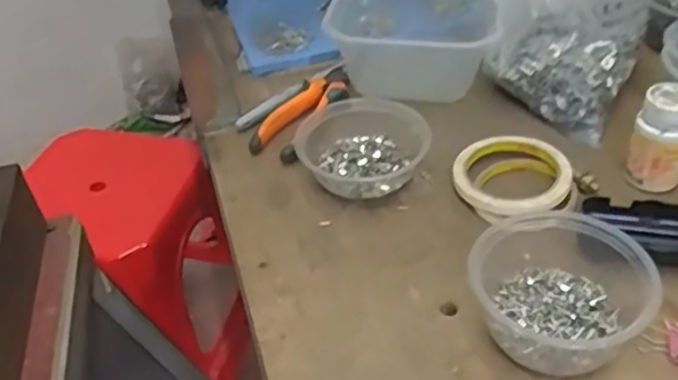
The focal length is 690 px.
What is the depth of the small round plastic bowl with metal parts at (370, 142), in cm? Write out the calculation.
Opposite edges: (292, 141), (431, 141)
True span ≈ 12.5 cm
Apparent span = 431 − 292 = 139 px
Depth = focal length × true span ÷ apparent span = 690 × 12.5 ÷ 139 = 62.1 cm
